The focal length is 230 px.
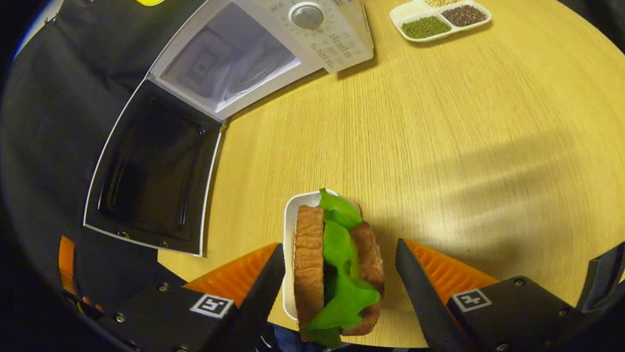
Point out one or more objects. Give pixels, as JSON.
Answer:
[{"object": "sandwich", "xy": [337, 268]}]

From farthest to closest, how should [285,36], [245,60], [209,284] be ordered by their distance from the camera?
[245,60] → [285,36] → [209,284]

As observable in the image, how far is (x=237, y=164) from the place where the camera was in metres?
0.420

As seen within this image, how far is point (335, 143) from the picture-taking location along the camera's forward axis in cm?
29.1

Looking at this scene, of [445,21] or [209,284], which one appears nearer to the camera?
[209,284]

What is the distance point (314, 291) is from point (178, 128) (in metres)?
0.442

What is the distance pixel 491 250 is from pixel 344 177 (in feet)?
0.600

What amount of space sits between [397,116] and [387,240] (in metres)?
0.159

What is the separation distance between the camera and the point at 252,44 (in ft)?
1.060

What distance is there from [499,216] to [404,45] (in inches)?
11.81

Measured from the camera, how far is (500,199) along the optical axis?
0.150 metres

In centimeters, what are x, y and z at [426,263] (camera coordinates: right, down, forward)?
(6.3, 5.9, 11.0)

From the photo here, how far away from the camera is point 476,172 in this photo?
6.75 inches

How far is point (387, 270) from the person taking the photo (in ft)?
0.649

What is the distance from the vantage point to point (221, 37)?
0.292 meters

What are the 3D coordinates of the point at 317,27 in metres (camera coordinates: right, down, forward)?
(0.001, -0.210, 0.231)

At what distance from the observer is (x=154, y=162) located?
0.356 meters

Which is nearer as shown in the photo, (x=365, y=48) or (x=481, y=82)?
(x=481, y=82)
